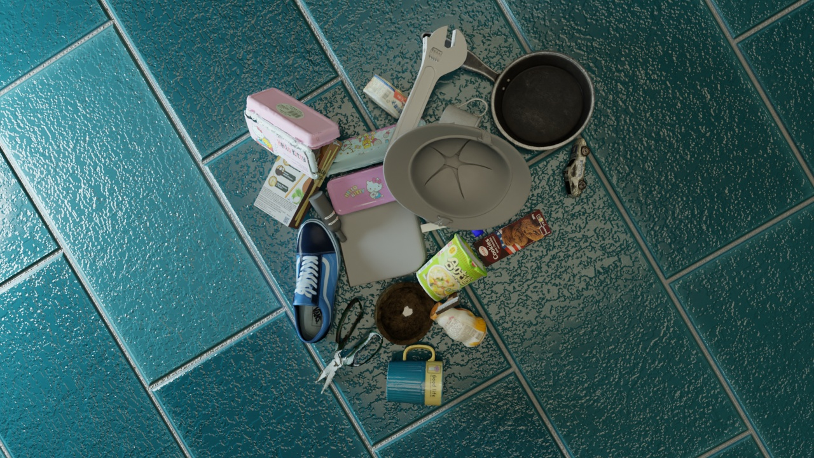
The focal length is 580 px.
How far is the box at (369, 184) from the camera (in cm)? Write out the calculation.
Opposite edges: (362, 134), (362, 209)
Real size ≈ 14.3 cm
Apparent size = 209 - 134 = 75 px
Distance from the camera = focal length * real size / apparent size = 580 * 14.3 / 75 = 110.6 cm
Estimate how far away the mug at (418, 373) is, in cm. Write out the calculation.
Opposite edges: (415, 344), (415, 403)
Real size ≈ 11.5 cm
Apparent size = 403 - 344 = 59 px
Distance from the camera = focal length * real size / apparent size = 580 * 11.5 / 59 = 113.1 cm
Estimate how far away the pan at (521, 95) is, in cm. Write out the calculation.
Opposite edges: (461, 67), (581, 67)
Real size ≈ 22.7 cm
Apparent size = 581 - 461 = 120 px
Distance from the camera = focal length * real size / apparent size = 580 * 22.7 / 120 = 109.7 cm
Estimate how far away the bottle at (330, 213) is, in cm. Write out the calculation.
Opposite edges: (314, 194), (346, 240)
Real size ≈ 10.8 cm
Apparent size = sqrt((346 - 314)^2 + (240 - 194)^2) = 56 px
Distance from the camera = focal length * real size / apparent size = 580 * 10.8 / 56 = 111.9 cm
